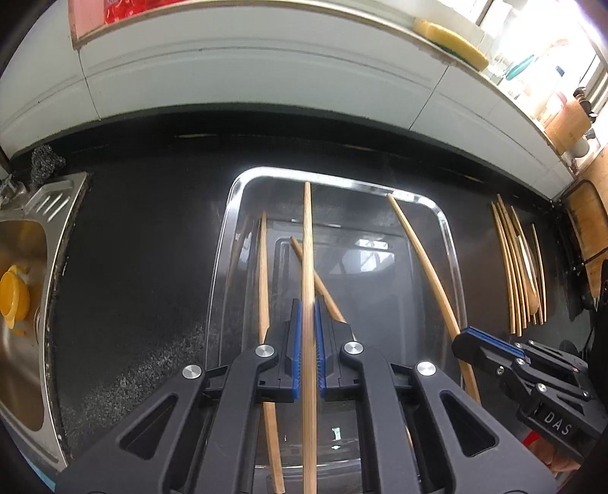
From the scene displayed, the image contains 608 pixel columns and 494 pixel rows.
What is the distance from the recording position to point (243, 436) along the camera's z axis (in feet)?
0.135

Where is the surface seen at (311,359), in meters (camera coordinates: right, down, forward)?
(0.003, 0.051, 0.099)

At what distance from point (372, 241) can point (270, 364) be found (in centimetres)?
15.8

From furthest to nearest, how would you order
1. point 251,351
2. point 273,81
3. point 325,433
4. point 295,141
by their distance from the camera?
point 295,141 → point 273,81 → point 325,433 → point 251,351

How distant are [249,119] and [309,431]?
279 millimetres

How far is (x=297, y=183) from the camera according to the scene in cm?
17.8

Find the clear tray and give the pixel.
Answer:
[454, 274]

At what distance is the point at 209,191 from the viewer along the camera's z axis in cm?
20.5

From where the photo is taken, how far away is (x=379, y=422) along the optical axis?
4.5 cm

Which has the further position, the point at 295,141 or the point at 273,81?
the point at 295,141

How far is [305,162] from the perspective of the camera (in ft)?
0.789

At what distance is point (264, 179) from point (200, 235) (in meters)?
0.073

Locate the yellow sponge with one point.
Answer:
[450,44]

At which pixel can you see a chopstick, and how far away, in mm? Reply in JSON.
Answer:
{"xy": [308, 266], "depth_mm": 130}

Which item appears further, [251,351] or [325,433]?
[325,433]

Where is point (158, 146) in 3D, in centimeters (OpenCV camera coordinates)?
(-17.2, -12.0, 21.8)

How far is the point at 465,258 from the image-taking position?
0.227 m

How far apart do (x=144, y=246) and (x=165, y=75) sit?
7.20 inches

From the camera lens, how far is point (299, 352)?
79mm

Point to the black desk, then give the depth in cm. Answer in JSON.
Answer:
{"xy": [133, 266], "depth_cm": 16.2}

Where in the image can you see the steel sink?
(24, 263)

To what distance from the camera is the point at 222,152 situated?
0.229 metres
